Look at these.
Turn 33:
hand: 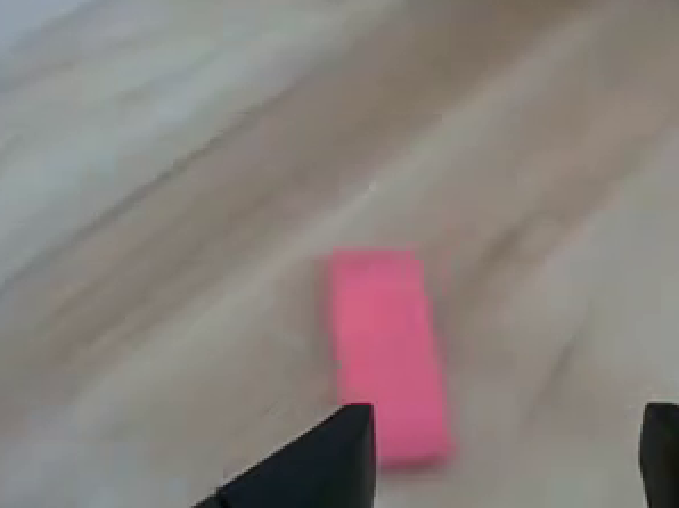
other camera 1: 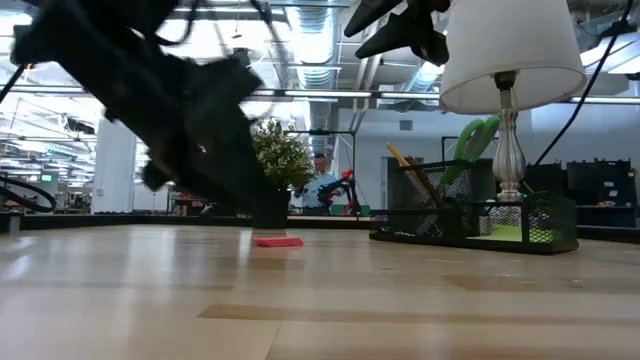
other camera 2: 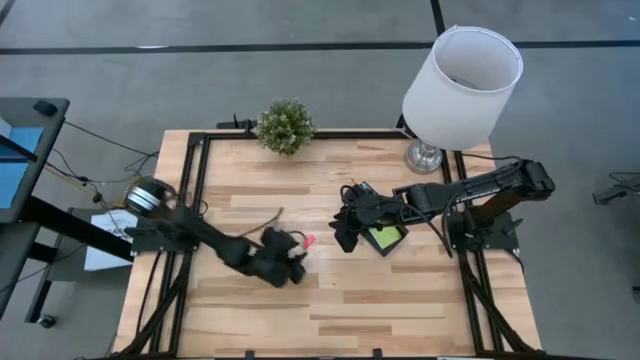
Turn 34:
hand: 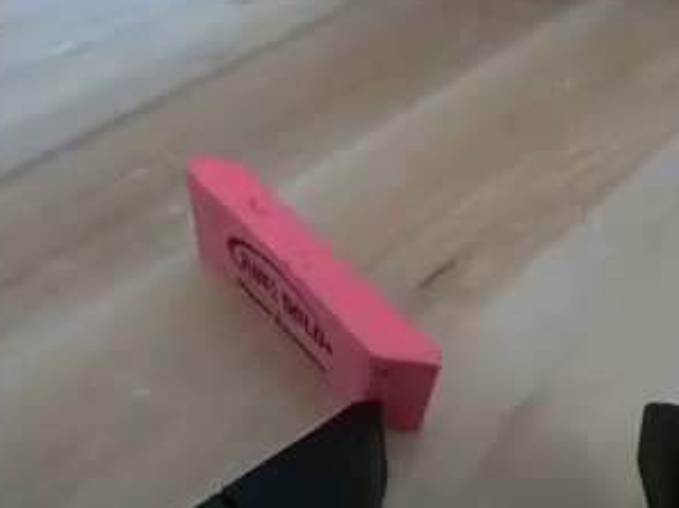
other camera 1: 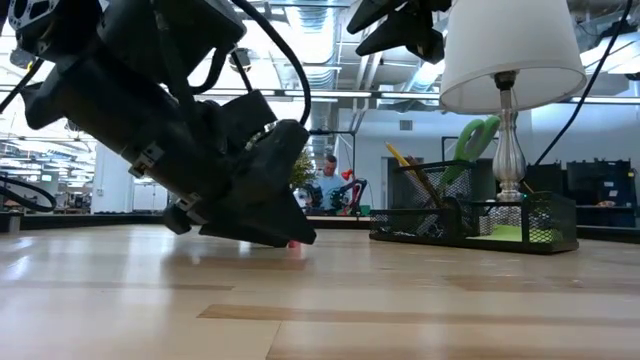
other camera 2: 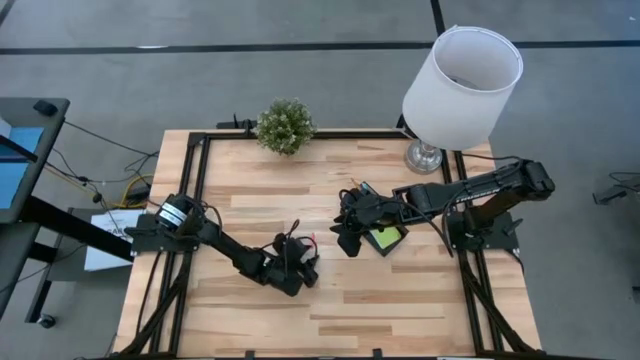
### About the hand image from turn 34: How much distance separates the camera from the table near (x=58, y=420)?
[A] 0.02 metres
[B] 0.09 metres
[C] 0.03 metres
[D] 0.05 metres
B

